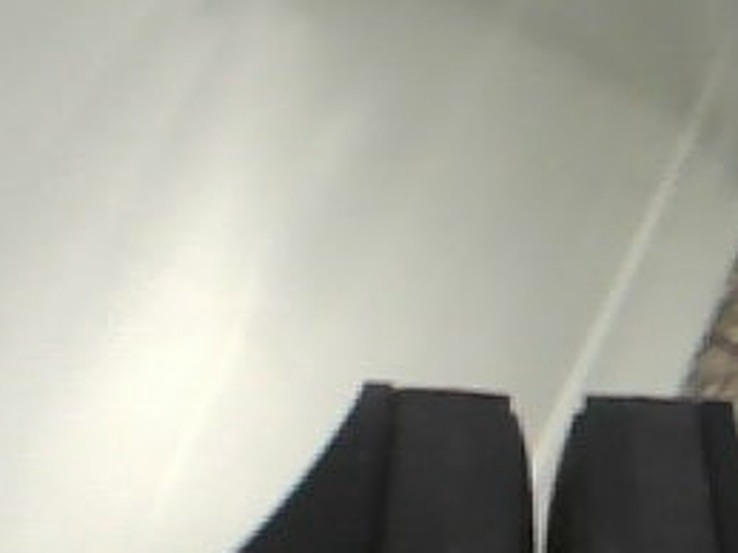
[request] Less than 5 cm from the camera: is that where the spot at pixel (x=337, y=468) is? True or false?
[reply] false
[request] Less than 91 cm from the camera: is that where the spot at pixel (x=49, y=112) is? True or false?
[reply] false
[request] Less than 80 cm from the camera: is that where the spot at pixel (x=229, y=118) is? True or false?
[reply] false
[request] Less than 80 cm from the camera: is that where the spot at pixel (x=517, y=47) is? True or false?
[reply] false
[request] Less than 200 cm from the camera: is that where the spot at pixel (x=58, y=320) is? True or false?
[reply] true
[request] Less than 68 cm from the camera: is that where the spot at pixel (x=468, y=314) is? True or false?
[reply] false
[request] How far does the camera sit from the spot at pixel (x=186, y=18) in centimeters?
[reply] 118.2 cm
